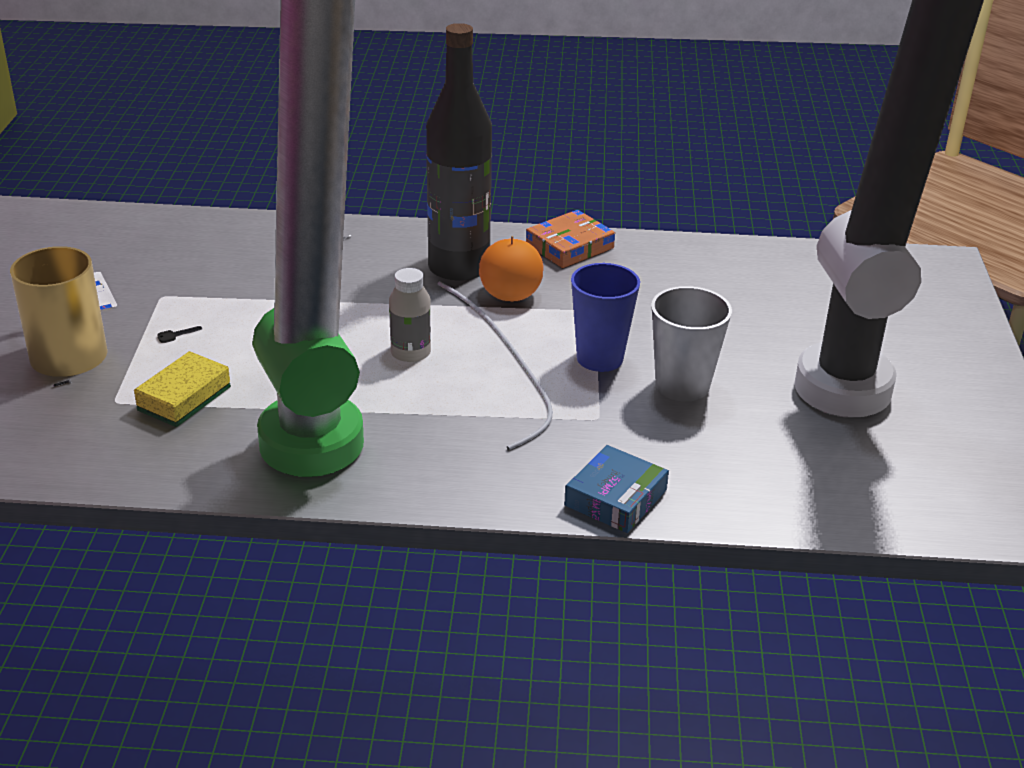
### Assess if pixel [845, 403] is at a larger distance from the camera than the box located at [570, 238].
no

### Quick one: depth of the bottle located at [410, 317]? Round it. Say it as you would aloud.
five feet

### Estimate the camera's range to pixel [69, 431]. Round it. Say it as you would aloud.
five feet

